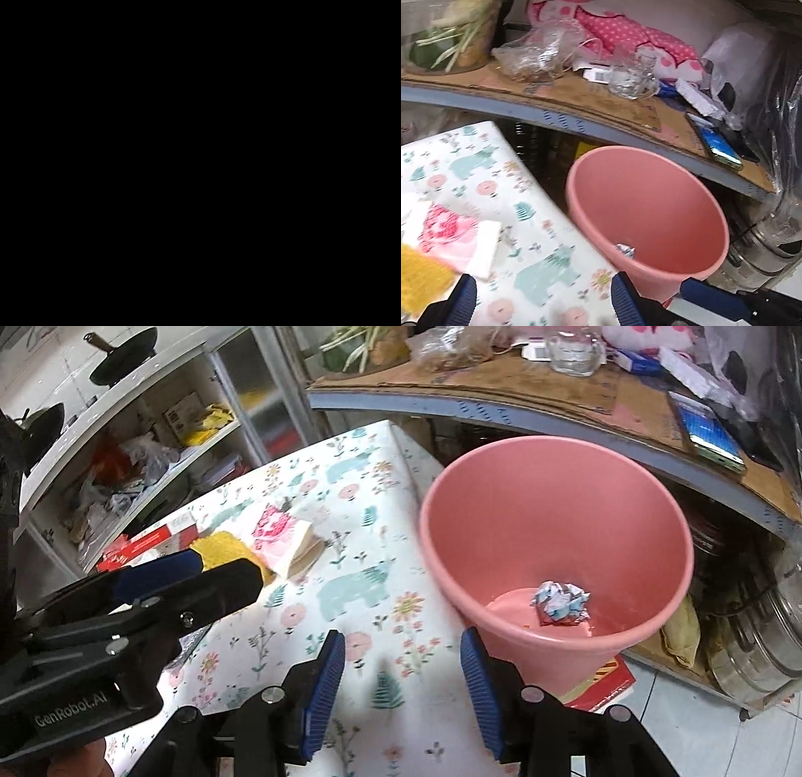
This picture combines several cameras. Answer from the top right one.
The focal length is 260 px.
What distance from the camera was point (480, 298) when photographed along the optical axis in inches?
6.73

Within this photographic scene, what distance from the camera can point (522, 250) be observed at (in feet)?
0.727

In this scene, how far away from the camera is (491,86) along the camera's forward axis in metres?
0.408

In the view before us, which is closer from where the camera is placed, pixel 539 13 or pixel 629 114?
pixel 629 114

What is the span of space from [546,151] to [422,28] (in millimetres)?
510

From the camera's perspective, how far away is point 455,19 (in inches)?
14.63

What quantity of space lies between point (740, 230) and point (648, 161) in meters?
0.341

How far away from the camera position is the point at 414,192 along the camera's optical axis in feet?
0.688

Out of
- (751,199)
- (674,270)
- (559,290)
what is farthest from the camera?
(751,199)

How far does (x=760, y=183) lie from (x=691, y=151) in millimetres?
168

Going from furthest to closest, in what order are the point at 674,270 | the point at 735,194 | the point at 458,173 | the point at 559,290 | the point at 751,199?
the point at 735,194 > the point at 751,199 > the point at 674,270 > the point at 458,173 > the point at 559,290

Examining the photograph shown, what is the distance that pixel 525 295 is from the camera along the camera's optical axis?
0.615 feet

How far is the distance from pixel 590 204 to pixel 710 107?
37.6 cm

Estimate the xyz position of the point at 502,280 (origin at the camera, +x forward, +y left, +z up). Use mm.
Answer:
(191, 82, -98)

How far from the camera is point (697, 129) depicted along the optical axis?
47.8 centimetres

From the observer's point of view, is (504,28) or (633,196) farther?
(504,28)

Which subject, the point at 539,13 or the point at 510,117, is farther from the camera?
the point at 539,13

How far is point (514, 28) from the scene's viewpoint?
645 mm

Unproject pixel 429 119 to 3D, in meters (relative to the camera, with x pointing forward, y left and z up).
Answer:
(0.517, 0.397, 0.121)

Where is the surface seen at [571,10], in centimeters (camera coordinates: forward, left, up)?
(59.8, 5.5, 40.3)

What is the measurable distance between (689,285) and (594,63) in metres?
0.488

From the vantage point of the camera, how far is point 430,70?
1.294 ft

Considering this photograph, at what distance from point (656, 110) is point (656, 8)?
1.191 feet
